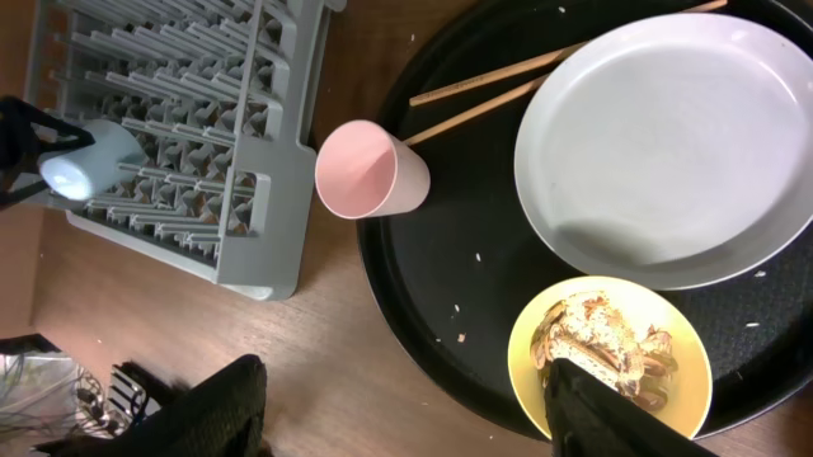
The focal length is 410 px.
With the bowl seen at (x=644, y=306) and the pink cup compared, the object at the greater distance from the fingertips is the pink cup.
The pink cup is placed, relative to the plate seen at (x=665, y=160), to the left in this shot.
